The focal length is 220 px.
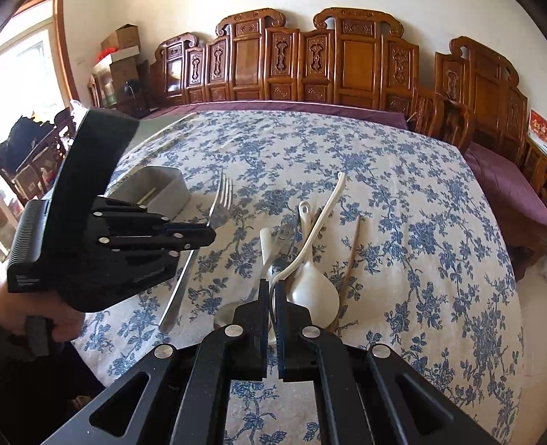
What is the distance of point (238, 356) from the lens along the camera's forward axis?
6.9 cm

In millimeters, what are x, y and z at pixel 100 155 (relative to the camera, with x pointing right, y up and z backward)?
(-78, 31, -76)

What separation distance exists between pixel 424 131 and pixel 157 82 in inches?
81.42

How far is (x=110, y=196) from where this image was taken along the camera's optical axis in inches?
12.49

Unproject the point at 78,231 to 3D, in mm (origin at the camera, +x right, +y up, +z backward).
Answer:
(-99, -3, -82)

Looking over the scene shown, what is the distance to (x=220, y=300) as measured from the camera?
9.05 inches

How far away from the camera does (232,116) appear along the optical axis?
0.70 meters

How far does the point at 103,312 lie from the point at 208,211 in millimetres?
221

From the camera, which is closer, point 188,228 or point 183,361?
point 183,361

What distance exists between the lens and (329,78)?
3.531 ft

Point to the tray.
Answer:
[157,190]

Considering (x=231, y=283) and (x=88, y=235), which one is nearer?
(x=88, y=235)

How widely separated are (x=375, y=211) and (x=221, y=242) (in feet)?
0.74

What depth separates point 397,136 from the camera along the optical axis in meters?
0.52

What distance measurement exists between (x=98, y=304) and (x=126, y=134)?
0.09 m

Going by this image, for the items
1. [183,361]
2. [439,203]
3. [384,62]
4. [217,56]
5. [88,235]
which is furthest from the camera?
[217,56]

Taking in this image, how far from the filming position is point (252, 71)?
1231mm

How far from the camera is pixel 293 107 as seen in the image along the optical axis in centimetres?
110.6

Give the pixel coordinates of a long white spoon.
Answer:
(320, 219)
